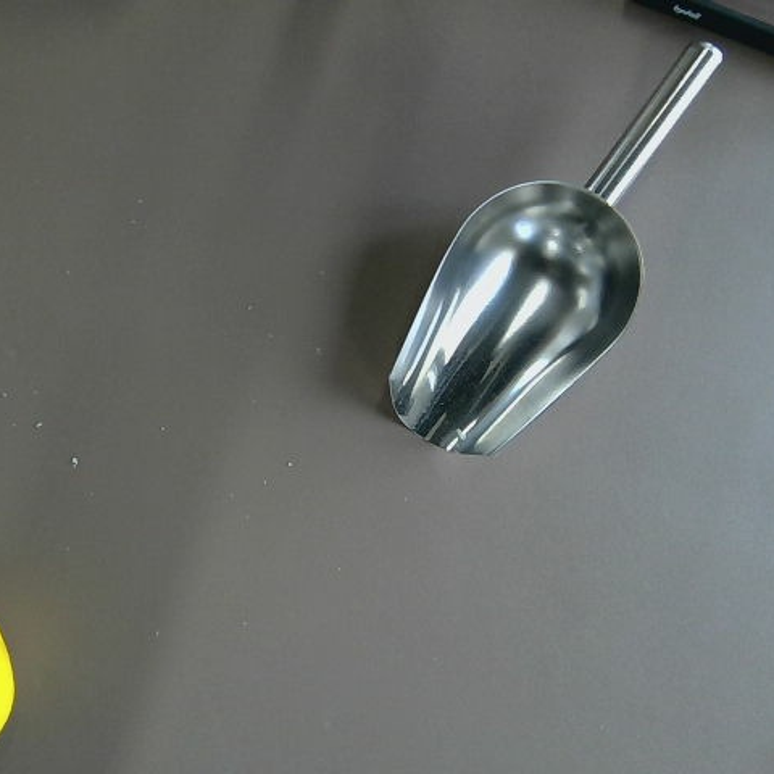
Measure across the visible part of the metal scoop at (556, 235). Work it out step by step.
Real size ~ 8.5 cm
Opposite edges: (488, 201), (641, 278)
Apparent size = sqrt((641 - 488)**2 + (278 - 201)**2) = 171 px
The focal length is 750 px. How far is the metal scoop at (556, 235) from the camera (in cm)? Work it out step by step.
Depth = focal length * real size / apparent size = 750 * 8.5 / 171 = 37.3 cm
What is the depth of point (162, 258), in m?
0.40
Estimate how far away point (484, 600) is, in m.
0.40
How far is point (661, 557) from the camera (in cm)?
40.7
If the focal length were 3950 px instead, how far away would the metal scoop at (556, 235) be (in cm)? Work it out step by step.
Depth = focal length * real size / apparent size = 3950 * 8.5 / 171 = 196.3 cm
